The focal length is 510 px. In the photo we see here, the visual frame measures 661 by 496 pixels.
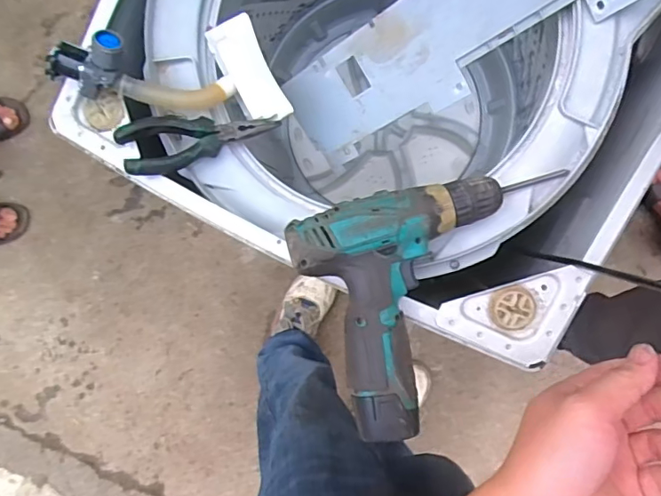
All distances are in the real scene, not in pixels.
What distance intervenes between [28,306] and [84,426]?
340 mm

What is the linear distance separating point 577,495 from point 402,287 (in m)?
0.199

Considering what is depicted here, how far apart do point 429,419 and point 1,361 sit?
3.619 ft

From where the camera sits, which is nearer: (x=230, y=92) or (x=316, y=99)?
(x=230, y=92)

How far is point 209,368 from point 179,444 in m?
0.205

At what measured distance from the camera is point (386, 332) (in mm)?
416

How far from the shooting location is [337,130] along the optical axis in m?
0.598

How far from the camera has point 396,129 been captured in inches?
34.89

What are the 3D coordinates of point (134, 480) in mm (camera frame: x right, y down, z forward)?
(-501, 594, 1296)

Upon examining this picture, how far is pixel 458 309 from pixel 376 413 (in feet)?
0.391

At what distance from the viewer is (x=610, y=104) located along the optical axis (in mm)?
470

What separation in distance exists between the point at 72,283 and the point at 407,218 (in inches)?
44.47

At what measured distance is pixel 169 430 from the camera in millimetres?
1291

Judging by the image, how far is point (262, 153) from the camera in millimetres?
908

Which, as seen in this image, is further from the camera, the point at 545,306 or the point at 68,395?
the point at 68,395

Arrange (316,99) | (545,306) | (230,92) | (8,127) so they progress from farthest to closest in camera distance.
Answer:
(8,127)
(316,99)
(230,92)
(545,306)

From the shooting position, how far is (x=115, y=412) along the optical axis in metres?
1.290

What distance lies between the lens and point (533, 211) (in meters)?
0.480

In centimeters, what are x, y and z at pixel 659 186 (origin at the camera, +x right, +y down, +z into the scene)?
(71.8, -13.5, 114.2)

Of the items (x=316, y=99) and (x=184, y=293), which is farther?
(x=184, y=293)

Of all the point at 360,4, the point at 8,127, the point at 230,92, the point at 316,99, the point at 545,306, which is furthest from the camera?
the point at 8,127

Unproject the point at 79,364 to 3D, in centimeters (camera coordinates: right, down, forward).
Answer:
(-64.6, 30.0, 130.1)

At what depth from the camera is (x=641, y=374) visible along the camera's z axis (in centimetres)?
30.1
